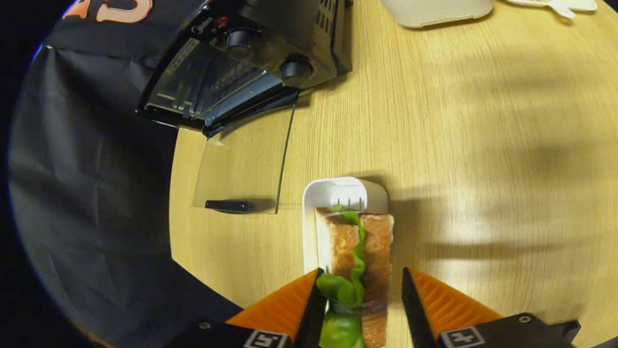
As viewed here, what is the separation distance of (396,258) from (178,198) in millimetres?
646

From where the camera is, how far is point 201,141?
22.08 inches

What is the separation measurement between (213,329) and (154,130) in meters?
0.880

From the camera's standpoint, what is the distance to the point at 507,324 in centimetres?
4.9

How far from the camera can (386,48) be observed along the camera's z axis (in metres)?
0.248

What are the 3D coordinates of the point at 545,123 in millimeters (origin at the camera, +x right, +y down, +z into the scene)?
(194, -51, 129)

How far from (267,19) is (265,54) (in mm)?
41

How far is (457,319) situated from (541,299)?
5.84 inches

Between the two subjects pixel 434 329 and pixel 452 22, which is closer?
pixel 434 329

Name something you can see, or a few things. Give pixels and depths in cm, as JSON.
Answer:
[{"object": "white rack", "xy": [343, 194], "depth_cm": 23.9}, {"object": "round wooden table", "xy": [509, 142], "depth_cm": 15.2}, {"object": "black toaster oven", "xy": [248, 56], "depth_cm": 20.5}]

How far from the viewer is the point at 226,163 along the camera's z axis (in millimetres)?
442

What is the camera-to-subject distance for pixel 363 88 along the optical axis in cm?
26.1

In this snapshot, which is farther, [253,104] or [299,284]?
[253,104]

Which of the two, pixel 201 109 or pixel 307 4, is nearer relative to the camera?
pixel 307 4

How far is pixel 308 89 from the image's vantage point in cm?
32.0

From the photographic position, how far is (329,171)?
0.910 feet

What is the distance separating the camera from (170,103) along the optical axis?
0.385 metres

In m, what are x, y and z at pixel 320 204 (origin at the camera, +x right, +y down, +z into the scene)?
(0.011, 0.034, 0.241)
